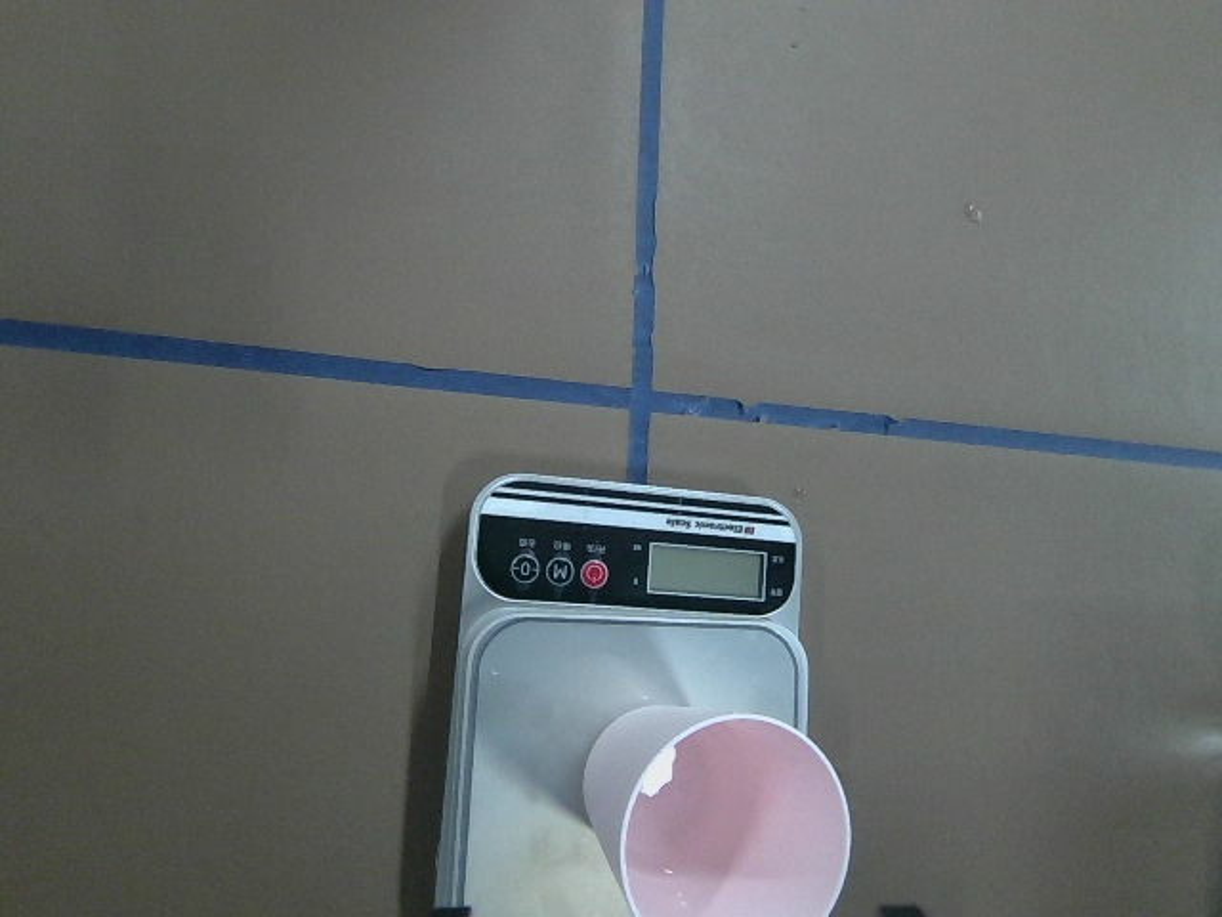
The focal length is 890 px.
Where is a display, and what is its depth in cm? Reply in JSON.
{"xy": [680, 568], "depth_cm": 38.3}
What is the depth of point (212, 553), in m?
0.352
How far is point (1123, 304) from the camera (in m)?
0.489
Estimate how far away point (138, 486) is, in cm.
34.7
